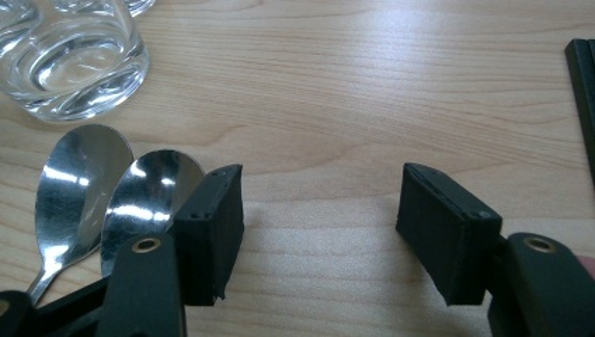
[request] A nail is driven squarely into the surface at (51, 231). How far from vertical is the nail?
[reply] About 32 deg
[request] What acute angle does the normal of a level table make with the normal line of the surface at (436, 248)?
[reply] About 81 deg
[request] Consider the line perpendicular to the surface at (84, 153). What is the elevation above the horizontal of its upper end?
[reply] About 82 deg
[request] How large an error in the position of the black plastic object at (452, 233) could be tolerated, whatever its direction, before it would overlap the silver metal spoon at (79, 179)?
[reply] About 9.5 cm
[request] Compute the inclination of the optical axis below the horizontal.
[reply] About 59 deg
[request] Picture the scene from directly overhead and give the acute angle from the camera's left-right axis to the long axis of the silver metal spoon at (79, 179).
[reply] About 73 deg
